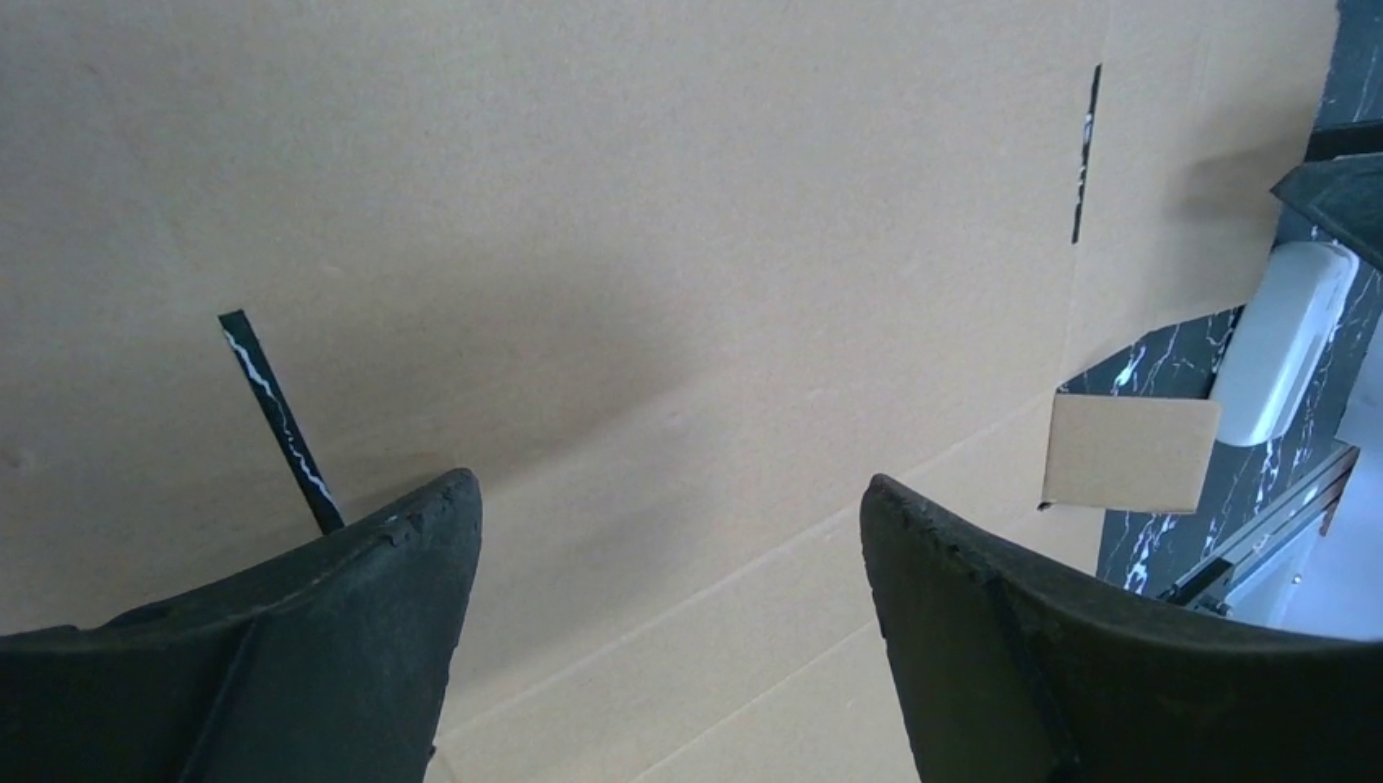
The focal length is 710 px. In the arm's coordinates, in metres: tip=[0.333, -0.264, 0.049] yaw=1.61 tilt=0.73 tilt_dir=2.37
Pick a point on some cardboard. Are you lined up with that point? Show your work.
Cardboard: at (646, 260)
Where the gripper would land if lowered straight down: (603, 431)
Offset right in the picture ≈ 0.013 m
Offset up in the picture ≈ 0.041 m
Picture right, in the arm's axes = (cos(yaw), sin(yaw)) = (cos(1.61), sin(1.61)) = (-0.039, 0.999)
Picture up, in the arm's axes = (-sin(yaw), cos(yaw)) = (-0.999, -0.039)
Move = offset right × picture right + offset up × picture up = 0.013 × (-0.039, 0.999) + 0.041 × (-0.999, -0.039) = (-0.041, 0.011) m
Target = tip + move = (0.333, -0.264) + (-0.041, 0.011) = (0.292, -0.253) m
Length of the move = √((-0.041)² + 0.011²) = 0.042 m
Lined up (within 0.02 m)? 0.042 ≥ 0.02, so no
